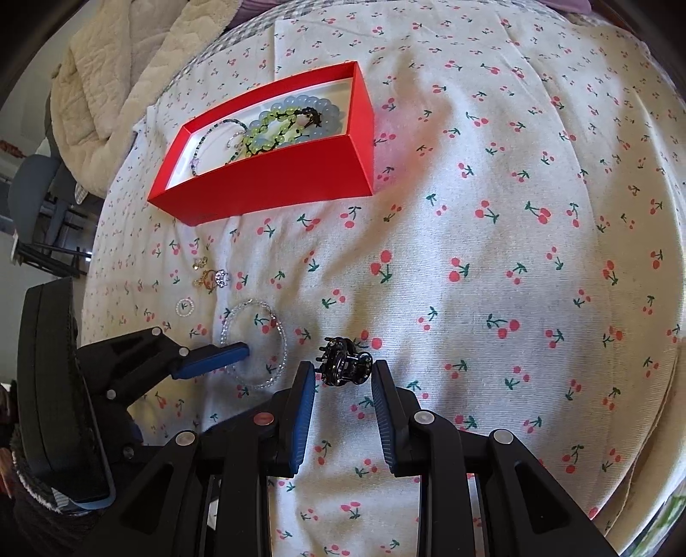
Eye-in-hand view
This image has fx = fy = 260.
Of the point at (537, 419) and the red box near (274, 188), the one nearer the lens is the point at (537, 419).
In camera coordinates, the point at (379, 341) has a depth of 0.137 m.
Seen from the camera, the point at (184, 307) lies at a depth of 0.203 m.
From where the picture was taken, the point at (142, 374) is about 0.127 m away.
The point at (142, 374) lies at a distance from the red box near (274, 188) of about 0.150 m.
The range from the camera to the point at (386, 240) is 0.143 m.
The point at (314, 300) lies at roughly 0.158 m from the camera.
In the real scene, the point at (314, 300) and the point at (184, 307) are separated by 0.132 m, point to point.
